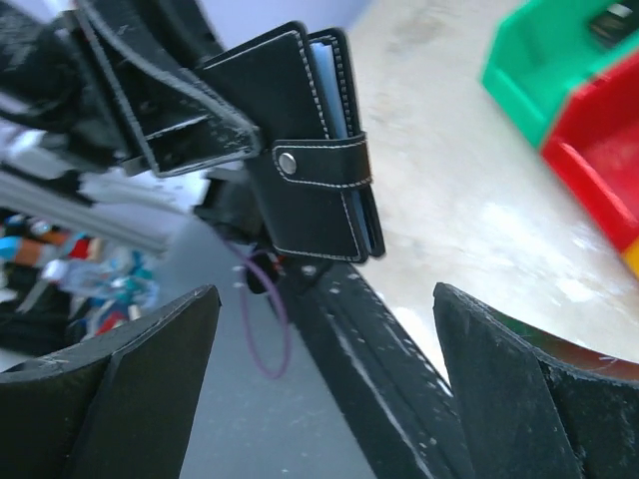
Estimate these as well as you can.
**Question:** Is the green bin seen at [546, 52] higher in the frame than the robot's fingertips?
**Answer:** Yes.

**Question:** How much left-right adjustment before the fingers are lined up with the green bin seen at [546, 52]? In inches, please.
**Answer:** About 8.9 in right, I think.

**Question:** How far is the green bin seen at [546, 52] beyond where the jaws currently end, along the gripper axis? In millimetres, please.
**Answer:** 328 mm along the approach axis.

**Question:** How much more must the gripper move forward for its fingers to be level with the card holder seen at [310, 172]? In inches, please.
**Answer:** Still 1.6 in.

